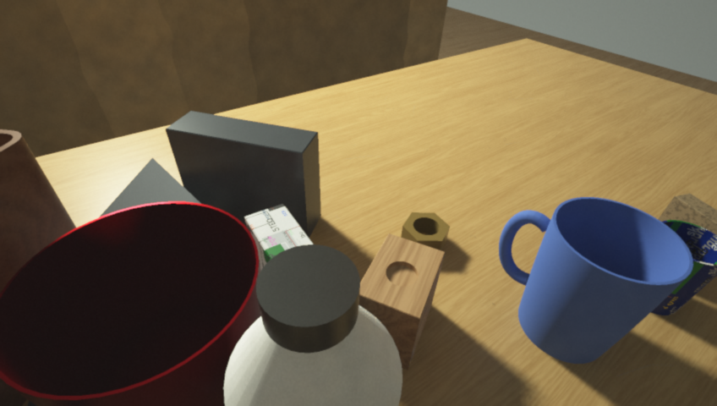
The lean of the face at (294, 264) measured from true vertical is 90°.
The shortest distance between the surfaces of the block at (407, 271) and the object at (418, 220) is 4.4 cm.
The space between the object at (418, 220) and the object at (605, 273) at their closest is 4.9 cm.
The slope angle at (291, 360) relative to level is 59°.
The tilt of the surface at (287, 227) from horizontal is 0°.
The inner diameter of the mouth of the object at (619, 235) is 7.4 cm.
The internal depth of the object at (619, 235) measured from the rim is 9.3 cm.
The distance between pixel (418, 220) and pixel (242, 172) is 16.7 cm.
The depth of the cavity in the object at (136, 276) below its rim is 9.4 cm.
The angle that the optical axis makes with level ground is 39°.
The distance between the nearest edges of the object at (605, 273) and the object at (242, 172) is 16.3 cm.
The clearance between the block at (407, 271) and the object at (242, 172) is 8.5 cm.
